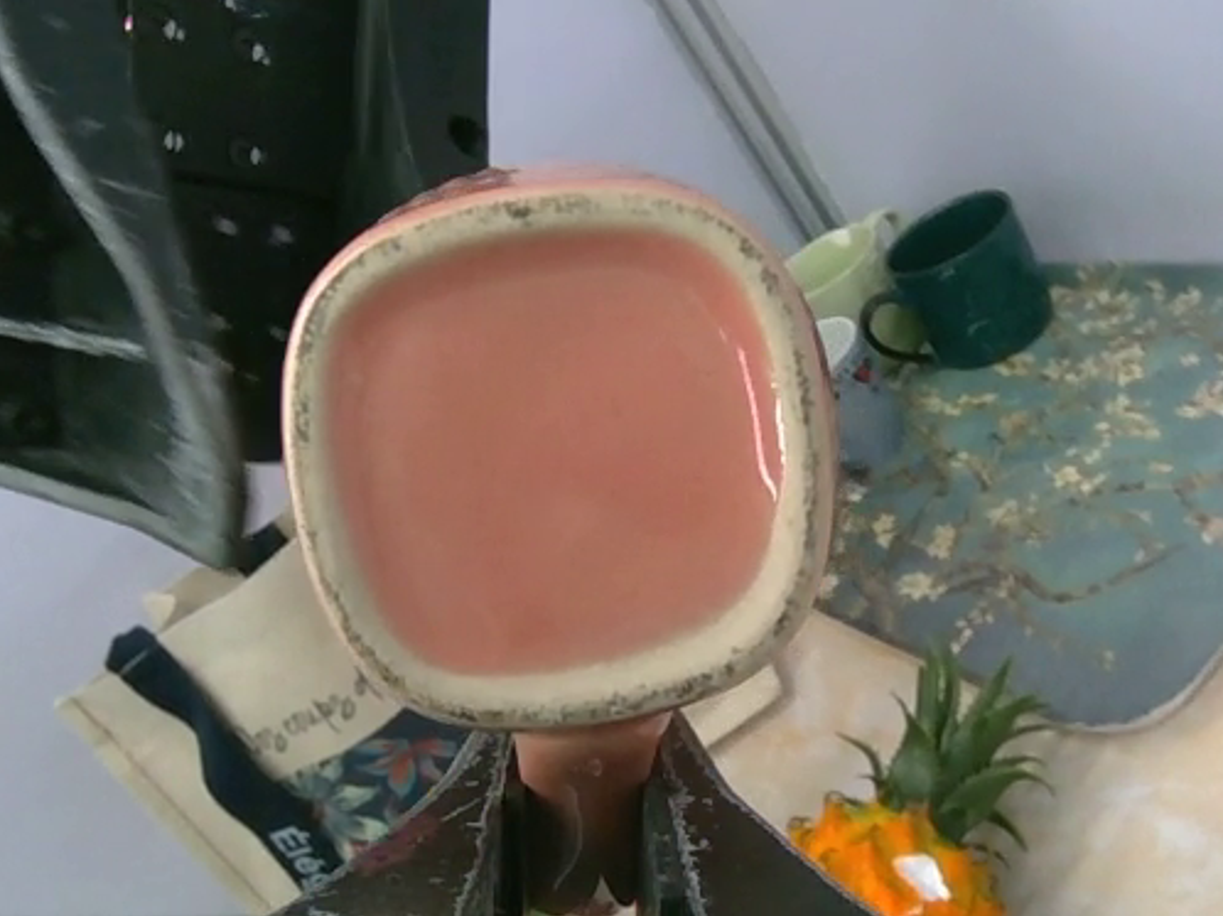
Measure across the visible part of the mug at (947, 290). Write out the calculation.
True span ≈ 10.7 cm
Opposite edges: (917, 222), (980, 363)
Span in the image = √((980 − 917)² + (363 − 222)²) = 154 px
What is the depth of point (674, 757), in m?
0.115
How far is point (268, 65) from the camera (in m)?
0.179
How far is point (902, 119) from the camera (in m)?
0.743
